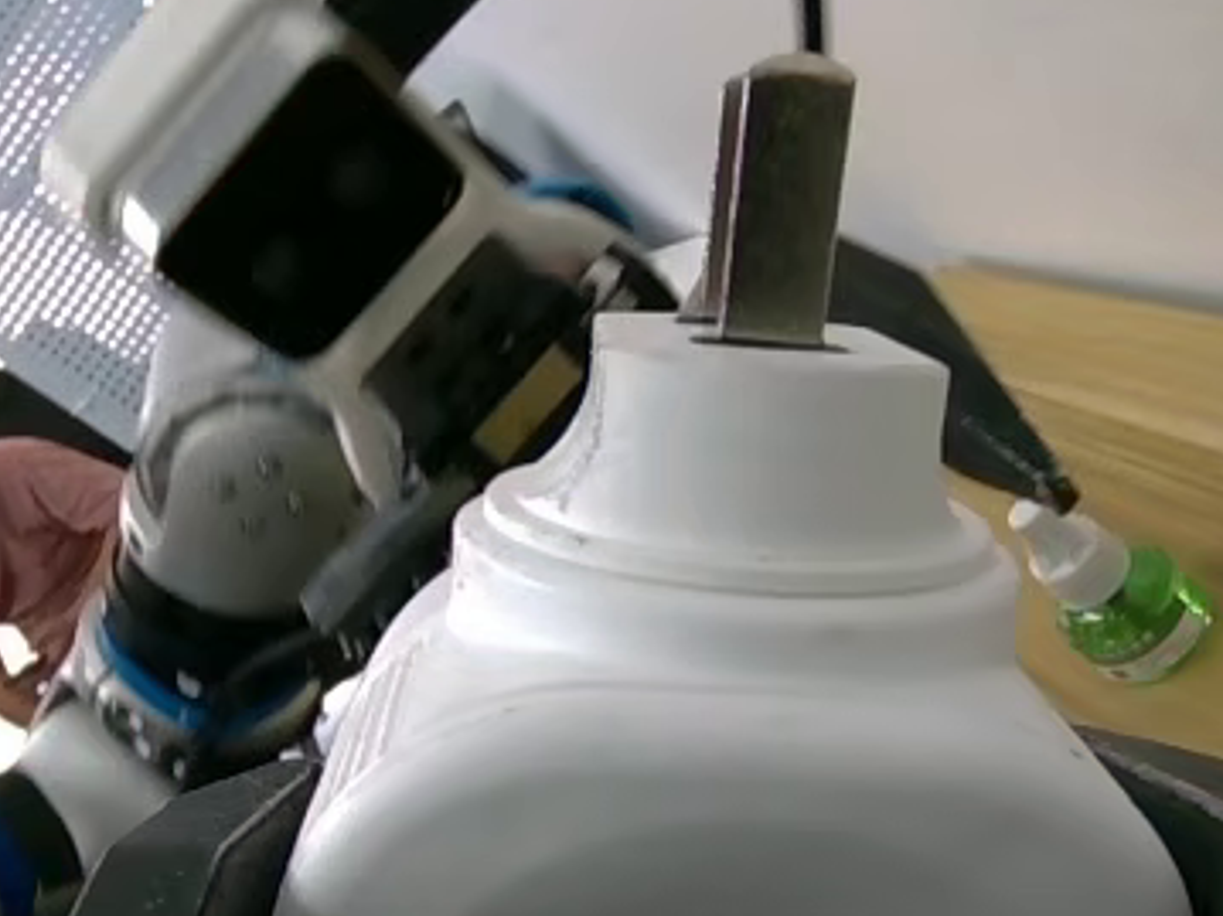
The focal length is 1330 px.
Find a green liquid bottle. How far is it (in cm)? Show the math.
Location: (1136, 618)
Edges: (1061, 621), (1136, 546)
Size in pixels = √((1136 - 1061)² + (621 - 546)²) = 106 px
Physical size ≈ 3.4 cm
Distance from the camera = focal length · physical size / size in pixels = 1330 · 3.4 / 106 = 42.7 cm
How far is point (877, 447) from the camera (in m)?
0.08
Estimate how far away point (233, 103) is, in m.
0.18
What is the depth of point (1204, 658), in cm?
42.9
